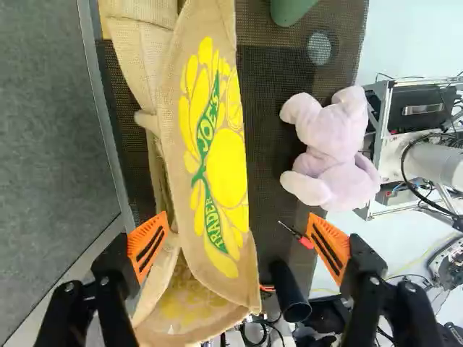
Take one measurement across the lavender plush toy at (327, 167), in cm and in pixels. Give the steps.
Real size ≈ 23.3 cm
Edge pixels: (320, 105), (333, 210)
Size in the image = √((333 - 320)² + (210 - 105)²) = 106 px
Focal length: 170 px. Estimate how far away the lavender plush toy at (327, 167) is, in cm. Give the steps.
Depth = focal length × real size / size in the image = 170 × 23.3 / 106 = 37.4 cm
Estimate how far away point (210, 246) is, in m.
0.271
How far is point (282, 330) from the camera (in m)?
0.878
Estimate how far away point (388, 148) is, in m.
0.616
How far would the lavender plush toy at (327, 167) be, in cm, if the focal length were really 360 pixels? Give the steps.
Depth = focal length × real size / size in the image = 360 × 23.3 / 106 = 79.1 cm
